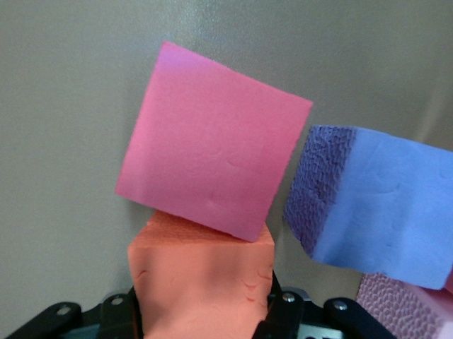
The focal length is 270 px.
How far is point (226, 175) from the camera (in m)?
0.098
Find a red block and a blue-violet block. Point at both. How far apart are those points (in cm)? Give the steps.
Red block: at (213, 165), depth ≈ 9.7 cm
Blue-violet block: at (375, 204), depth ≈ 11.1 cm
Offset across the image ≈ 6.7 cm
Depth offset = 11.1 - 9.7 = 1.4 cm
Straight-line distance = sqrt(offset across the image^2 + depth offset^2) = sqrt(6.7^2 + 1.4^2) = 6.8 cm
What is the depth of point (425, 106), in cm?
16.1
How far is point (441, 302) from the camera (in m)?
0.129
